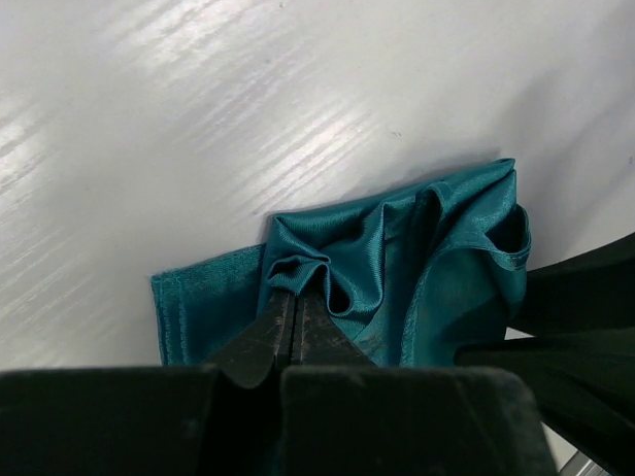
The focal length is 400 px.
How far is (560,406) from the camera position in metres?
0.163

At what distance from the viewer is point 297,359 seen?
0.079 meters

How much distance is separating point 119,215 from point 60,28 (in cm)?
5.1

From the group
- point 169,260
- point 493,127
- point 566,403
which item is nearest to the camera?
point 169,260

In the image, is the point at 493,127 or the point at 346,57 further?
the point at 493,127

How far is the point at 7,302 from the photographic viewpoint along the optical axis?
0.376ft

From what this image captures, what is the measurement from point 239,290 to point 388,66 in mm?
98

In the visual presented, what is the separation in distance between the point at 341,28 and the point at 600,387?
161mm

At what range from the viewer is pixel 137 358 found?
139 millimetres

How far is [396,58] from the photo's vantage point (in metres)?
0.150

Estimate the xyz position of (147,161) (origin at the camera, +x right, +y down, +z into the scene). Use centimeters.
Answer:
(-5.1, -2.3, 12.1)

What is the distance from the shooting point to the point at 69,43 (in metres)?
0.104

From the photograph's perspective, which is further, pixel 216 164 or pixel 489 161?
pixel 489 161

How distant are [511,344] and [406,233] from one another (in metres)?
0.063

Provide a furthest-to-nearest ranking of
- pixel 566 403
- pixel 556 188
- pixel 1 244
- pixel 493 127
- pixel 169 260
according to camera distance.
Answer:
pixel 556 188, pixel 493 127, pixel 566 403, pixel 169 260, pixel 1 244

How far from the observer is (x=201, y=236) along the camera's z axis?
0.446 ft

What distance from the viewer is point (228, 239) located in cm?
14.1

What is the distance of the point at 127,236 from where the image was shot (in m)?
0.125

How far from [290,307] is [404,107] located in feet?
0.306

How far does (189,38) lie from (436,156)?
10.8cm

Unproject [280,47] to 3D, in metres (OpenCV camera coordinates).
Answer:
(-0.012, -0.061, 0.129)

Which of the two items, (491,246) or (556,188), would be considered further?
(556,188)

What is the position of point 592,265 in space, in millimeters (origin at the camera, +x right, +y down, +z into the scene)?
(119, 12, 174)
